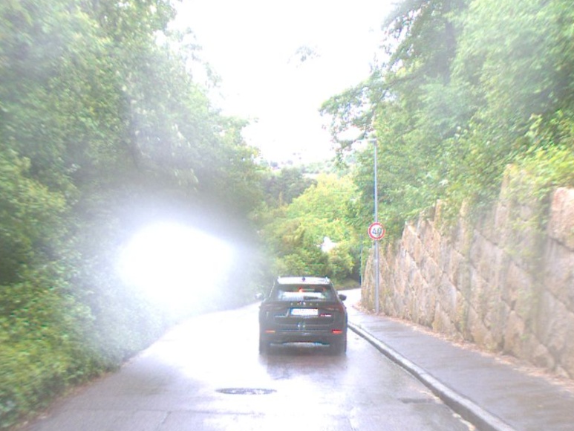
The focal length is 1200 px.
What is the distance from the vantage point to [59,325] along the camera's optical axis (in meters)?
15.3

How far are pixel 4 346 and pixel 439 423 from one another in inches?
190

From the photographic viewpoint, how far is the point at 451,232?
26462mm

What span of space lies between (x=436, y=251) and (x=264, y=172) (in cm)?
2915

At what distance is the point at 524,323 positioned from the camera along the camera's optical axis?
18.7 metres

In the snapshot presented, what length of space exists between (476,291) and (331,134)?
110ft

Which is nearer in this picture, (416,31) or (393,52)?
(416,31)

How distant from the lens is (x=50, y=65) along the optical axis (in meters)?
19.0

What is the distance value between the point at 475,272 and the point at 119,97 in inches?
316

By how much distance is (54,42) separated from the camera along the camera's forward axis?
1621cm

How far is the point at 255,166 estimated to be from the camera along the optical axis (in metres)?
58.1

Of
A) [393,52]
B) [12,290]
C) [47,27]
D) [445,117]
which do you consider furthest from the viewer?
[393,52]

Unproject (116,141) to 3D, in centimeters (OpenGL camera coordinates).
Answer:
(-278, 114, -1976)

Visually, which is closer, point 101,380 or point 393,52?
point 101,380

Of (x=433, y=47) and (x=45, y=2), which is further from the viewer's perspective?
(x=433, y=47)

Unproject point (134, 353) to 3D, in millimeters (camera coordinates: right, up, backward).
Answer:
(-2778, -2394, -21842)

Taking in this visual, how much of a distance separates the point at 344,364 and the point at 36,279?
740 cm

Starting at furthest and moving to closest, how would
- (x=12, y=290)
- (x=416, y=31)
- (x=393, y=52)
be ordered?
(x=393, y=52) > (x=416, y=31) > (x=12, y=290)

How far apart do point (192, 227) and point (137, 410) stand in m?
29.8

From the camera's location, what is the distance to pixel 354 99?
55210 mm

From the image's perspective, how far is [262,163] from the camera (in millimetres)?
64918

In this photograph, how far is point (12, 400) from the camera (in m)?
11.9

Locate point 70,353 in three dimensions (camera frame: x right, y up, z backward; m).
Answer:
(-2.84, -1.72, -15.71)
